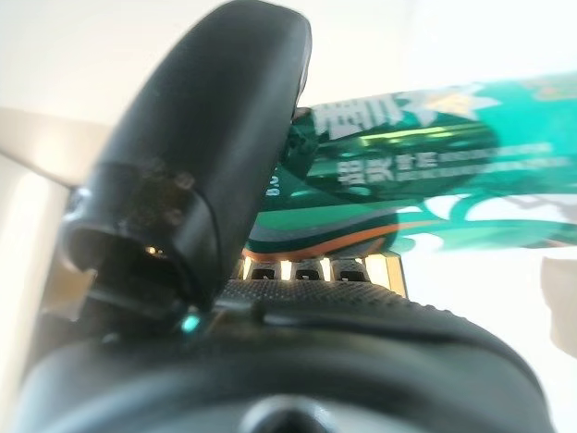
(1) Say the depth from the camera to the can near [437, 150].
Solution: 3.7 in
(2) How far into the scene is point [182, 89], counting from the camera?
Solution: 2.3 in
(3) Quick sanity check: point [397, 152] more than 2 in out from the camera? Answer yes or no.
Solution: yes
